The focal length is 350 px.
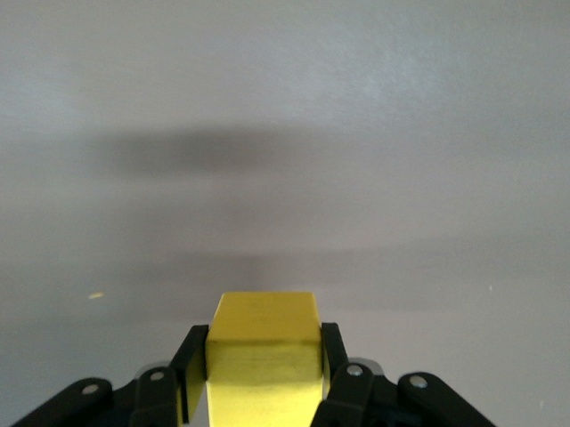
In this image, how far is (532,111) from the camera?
225mm

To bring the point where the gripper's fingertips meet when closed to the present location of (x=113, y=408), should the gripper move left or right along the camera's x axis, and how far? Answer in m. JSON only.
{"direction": "left", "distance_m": 0.042}

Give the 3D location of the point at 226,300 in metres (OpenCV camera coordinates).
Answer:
(-0.031, 0.043, 0.174)

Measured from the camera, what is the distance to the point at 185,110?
0.227 metres

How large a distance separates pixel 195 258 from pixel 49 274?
11.5cm

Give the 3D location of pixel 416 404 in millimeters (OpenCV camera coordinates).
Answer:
(37, 54, 97)

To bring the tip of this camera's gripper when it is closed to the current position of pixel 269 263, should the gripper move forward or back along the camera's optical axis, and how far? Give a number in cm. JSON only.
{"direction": "forward", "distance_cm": 9.4}

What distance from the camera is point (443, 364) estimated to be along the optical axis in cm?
28.2

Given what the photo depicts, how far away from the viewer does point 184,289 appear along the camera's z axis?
0.868 ft

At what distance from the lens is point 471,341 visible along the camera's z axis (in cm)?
27.5

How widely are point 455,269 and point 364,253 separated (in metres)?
0.070

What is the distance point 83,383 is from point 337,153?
0.612 ft

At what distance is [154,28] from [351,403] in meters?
0.229

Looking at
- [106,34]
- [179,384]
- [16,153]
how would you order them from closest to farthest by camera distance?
[179,384] → [106,34] → [16,153]

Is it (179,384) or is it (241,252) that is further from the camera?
(241,252)

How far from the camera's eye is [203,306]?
0.881 ft

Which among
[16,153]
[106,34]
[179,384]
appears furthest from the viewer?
[16,153]

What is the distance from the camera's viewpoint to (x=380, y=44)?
0.704 ft

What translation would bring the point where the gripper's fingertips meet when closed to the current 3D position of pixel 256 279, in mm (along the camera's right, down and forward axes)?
(-12, -11, 98)

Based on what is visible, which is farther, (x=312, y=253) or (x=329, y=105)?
(x=312, y=253)

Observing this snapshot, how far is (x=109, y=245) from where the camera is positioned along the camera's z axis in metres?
0.255

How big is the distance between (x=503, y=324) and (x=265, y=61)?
0.266 meters

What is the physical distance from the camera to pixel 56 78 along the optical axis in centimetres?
22.2

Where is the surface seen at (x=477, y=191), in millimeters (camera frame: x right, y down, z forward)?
(134, -16, 241)

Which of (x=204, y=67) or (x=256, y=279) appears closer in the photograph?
(x=204, y=67)

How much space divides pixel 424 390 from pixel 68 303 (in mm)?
272

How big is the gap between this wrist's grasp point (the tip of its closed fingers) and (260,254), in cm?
9.7
